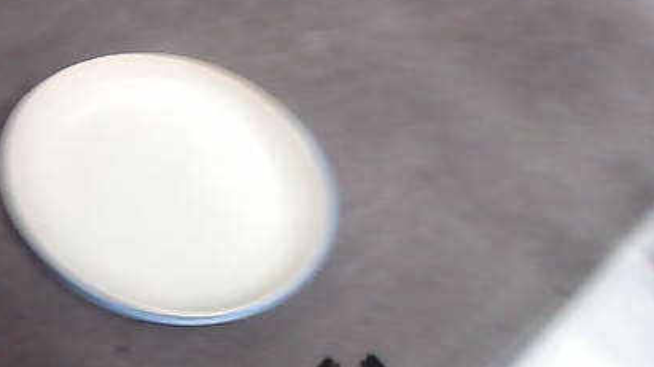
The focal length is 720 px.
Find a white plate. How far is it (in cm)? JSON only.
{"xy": [159, 180], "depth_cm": 48.8}
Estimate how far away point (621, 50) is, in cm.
76.3
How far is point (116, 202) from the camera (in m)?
0.470
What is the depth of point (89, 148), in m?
0.484
